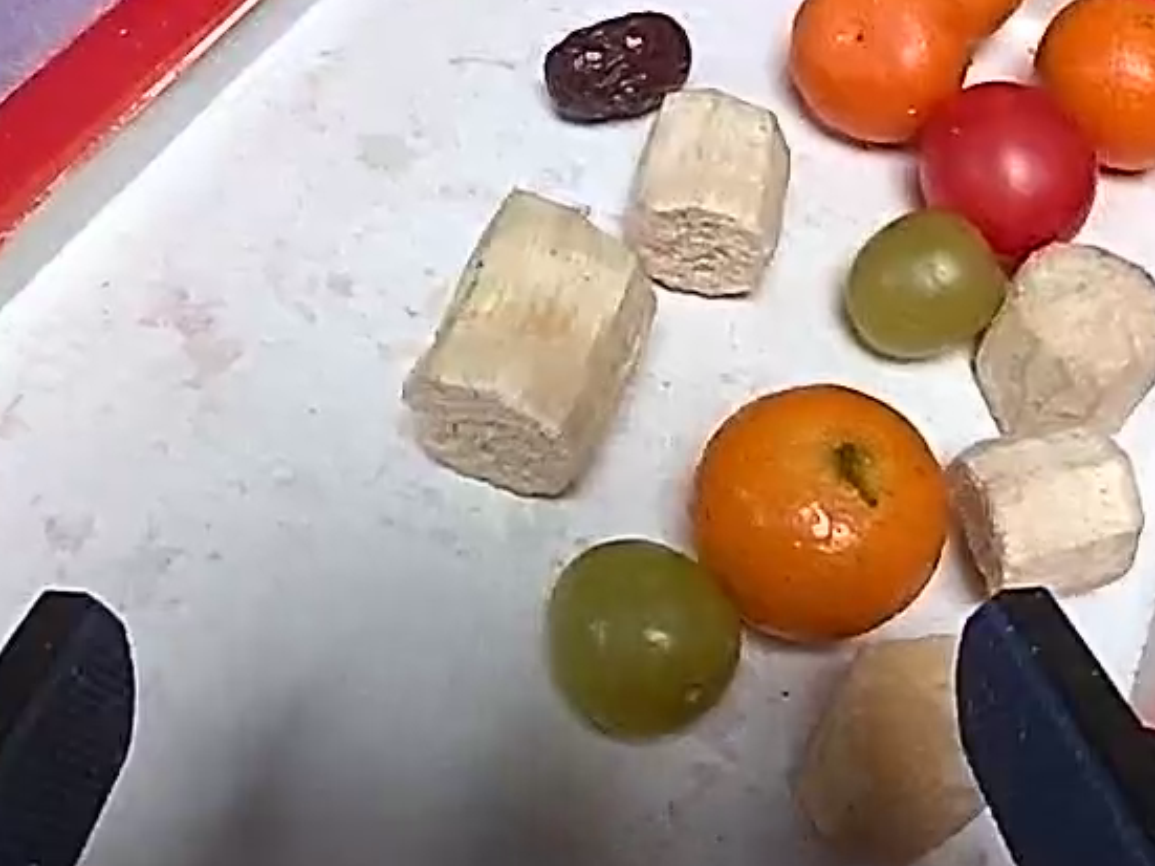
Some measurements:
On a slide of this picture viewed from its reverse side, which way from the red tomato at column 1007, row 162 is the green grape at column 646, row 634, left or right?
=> Right.
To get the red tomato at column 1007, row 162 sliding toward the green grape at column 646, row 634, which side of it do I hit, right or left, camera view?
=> Right.
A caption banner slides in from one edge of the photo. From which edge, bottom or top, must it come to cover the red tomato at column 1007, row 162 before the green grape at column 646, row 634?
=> Top.
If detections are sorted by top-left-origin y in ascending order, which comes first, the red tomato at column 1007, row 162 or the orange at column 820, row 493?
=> The red tomato.
